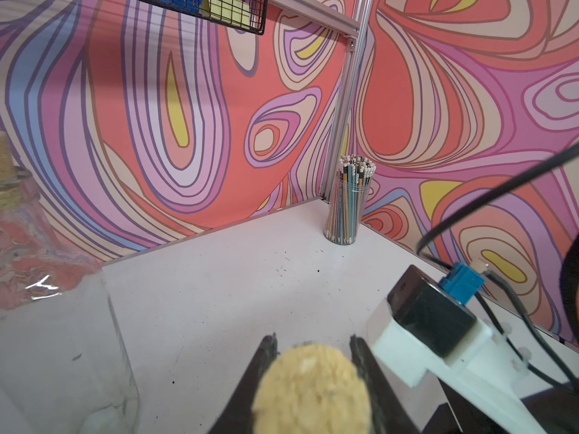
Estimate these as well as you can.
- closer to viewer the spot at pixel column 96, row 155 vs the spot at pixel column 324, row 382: the spot at pixel column 324, row 382
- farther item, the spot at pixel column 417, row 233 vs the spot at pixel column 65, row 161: the spot at pixel column 417, row 233
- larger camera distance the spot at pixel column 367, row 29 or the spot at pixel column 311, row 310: the spot at pixel column 367, row 29
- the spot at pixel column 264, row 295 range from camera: 43.1 cm
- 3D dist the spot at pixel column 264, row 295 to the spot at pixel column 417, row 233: 45.7 cm
